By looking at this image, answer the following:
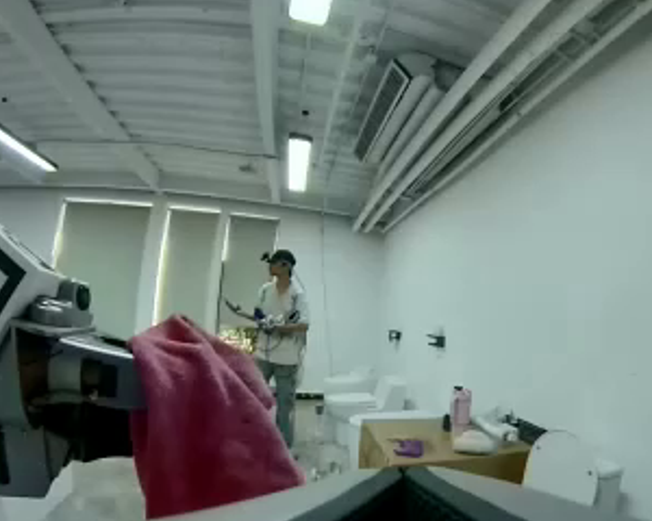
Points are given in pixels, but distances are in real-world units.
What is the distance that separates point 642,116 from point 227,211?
196.19 inches

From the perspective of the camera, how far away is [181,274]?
481.2 centimetres

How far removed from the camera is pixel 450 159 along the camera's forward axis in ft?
9.095

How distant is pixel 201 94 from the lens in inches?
109.87

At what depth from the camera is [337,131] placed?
3.195 m

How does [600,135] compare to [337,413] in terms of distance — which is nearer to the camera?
[600,135]

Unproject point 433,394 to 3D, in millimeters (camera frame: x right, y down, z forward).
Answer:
(916, 1166, 2583)

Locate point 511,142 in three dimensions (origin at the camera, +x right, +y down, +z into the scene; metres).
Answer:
(1.211, -0.845, 1.955)

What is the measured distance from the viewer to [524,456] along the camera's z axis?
1.121 metres

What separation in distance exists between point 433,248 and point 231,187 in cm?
321.2

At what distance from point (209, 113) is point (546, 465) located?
3.657m

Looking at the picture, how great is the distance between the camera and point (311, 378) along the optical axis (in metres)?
4.461

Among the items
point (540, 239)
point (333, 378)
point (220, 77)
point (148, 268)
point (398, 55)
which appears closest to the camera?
point (540, 239)

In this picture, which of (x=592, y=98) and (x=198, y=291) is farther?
(x=198, y=291)

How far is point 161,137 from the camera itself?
3.592 meters

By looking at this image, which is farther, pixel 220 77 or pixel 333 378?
pixel 333 378

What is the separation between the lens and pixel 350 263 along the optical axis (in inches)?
193.48

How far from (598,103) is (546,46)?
376 mm

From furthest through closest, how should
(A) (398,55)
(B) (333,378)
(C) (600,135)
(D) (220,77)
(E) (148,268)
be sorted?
(E) (148,268)
(B) (333,378)
(D) (220,77)
(A) (398,55)
(C) (600,135)

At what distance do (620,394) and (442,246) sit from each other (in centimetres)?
211.5

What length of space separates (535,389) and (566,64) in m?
1.779

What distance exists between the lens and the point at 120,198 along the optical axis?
4.871m

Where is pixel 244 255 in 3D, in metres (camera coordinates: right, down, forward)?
(-1.205, -0.091, 4.938)
